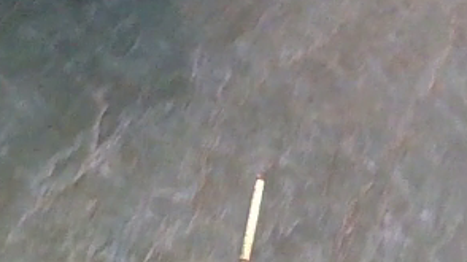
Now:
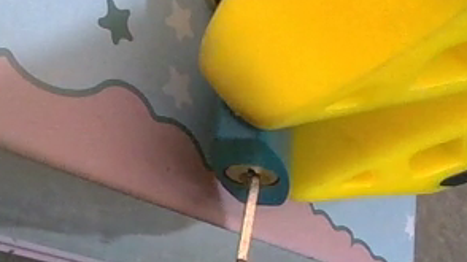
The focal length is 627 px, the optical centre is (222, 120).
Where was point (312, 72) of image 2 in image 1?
moved
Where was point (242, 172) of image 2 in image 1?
moved
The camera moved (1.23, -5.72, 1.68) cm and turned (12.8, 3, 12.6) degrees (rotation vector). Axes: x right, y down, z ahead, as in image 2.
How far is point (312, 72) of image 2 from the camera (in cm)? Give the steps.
In image 1: it moved, so can't triangulate
Depth: about 7.8 cm
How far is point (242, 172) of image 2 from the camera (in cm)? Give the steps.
In image 1: it moved, so can't triangulate
Depth: about 9.5 cm
